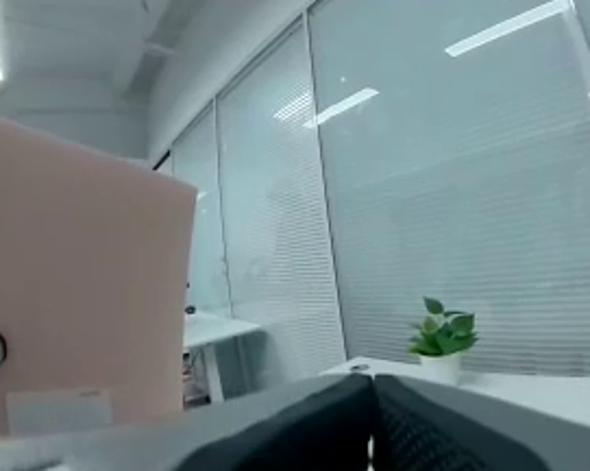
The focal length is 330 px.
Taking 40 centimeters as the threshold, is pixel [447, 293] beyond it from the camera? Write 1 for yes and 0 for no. 1
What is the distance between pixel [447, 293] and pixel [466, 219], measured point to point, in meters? 0.257 meters
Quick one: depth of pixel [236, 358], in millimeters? 2330 millimeters
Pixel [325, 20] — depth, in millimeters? 1410 millimeters
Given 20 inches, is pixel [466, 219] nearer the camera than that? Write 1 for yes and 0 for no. 0
